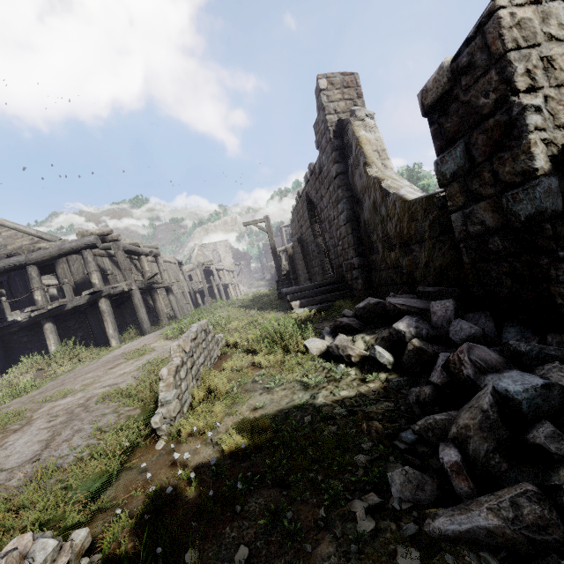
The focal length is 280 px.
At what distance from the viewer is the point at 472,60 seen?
325 cm

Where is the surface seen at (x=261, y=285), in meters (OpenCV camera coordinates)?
(-4.97, 0.74, 67.62)

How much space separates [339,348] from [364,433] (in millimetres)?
1703

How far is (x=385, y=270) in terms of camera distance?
7.48 metres

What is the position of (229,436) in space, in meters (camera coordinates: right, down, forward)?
(-0.60, 1.76, 3.22)

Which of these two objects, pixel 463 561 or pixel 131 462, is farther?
pixel 131 462

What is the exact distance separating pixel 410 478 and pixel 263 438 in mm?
1449

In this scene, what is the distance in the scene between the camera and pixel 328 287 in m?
10.8

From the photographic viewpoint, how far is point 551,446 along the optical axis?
1881 millimetres

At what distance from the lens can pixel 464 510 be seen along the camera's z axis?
1.80m

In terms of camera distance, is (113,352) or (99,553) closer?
(99,553)

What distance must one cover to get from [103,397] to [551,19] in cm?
801

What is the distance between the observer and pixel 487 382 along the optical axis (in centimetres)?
241

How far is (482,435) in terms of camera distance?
6.94ft

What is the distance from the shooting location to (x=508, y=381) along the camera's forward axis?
91.2 inches

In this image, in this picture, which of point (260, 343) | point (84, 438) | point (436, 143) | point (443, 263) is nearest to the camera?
point (84, 438)

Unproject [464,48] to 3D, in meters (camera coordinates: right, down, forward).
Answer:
(2.14, -2.73, 3.31)

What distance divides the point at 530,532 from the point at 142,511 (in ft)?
9.56

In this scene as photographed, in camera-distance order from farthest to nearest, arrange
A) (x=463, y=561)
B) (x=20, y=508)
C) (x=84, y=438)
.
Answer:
(x=84, y=438), (x=20, y=508), (x=463, y=561)

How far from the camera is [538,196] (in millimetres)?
2896

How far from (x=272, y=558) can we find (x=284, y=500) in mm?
434

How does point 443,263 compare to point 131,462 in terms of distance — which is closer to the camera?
point 131,462

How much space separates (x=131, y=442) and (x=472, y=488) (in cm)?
361
